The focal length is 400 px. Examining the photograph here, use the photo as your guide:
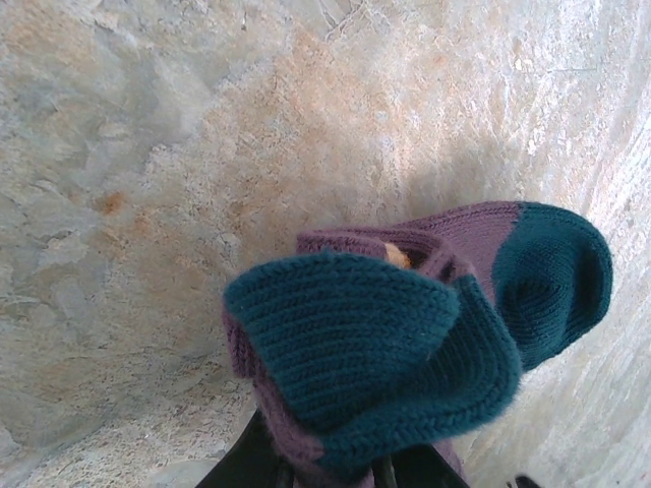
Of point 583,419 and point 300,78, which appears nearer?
point 300,78

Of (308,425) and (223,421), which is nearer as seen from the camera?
(308,425)

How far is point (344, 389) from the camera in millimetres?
70

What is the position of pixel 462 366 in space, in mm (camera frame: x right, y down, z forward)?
(25, 22, 71)

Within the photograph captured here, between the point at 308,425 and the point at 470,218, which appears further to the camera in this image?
the point at 470,218

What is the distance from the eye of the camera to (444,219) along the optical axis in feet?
0.367

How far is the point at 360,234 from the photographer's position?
108 mm

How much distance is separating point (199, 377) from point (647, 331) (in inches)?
11.47

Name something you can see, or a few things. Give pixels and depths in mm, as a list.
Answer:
- socks (387, 346): 70 mm

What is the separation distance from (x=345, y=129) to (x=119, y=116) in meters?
0.051

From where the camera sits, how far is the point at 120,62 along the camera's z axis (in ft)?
0.238

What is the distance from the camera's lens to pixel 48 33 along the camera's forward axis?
66mm

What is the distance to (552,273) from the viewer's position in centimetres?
12.5

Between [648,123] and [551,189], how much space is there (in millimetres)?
72

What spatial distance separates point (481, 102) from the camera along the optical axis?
0.122 meters

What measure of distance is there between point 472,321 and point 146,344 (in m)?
0.070

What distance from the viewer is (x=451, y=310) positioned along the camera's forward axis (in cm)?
7.2

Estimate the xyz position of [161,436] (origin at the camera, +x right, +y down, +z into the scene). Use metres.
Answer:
(-0.041, 0.048, 0.098)
